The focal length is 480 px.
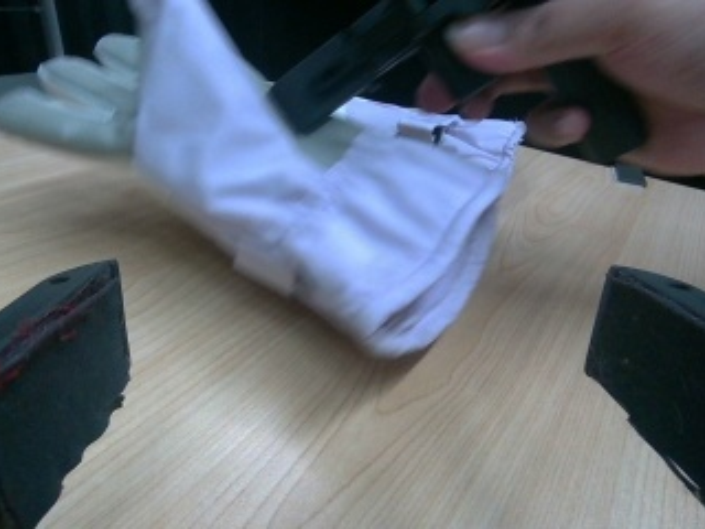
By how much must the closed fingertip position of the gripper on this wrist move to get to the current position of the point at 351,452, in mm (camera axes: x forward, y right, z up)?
(42, -1, -54)

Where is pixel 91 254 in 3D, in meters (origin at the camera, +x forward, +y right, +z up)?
(0.237, -0.135, 0.005)

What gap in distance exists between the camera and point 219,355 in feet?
0.61

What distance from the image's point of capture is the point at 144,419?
156 mm

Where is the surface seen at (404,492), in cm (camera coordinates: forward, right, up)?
(14.6, 1.5, -6.9)

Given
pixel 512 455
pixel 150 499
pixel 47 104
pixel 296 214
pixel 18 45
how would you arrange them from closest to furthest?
pixel 150 499, pixel 512 455, pixel 296 214, pixel 47 104, pixel 18 45

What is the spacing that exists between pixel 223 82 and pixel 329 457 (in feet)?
0.49

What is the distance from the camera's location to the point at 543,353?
0.21m

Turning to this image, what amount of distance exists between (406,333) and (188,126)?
122 millimetres

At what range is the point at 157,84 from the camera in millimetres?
198

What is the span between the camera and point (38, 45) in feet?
2.67

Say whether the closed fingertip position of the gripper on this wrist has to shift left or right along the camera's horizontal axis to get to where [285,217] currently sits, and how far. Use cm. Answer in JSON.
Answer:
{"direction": "left", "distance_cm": 2.6}

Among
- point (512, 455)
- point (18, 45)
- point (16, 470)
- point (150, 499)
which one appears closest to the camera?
point (16, 470)

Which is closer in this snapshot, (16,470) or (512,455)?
(16,470)

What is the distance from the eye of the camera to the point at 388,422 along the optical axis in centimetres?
16.9

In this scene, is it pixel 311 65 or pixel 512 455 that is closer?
pixel 512 455

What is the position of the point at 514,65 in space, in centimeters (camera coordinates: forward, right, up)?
(18.9, 6.2, 7.7)

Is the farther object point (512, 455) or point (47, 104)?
point (47, 104)

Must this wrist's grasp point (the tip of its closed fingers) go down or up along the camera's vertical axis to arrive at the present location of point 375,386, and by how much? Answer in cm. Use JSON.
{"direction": "down", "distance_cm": 3.9}

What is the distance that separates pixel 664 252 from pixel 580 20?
0.19 m

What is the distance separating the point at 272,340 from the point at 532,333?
11.6cm

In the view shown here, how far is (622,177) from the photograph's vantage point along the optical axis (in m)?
0.41

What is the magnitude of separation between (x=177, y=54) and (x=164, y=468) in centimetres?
16.1

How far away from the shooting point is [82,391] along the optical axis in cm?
7.1

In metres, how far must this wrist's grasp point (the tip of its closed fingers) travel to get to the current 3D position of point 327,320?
0.10

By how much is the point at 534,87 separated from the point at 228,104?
132 mm

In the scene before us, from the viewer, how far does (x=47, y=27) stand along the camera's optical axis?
0.81 meters
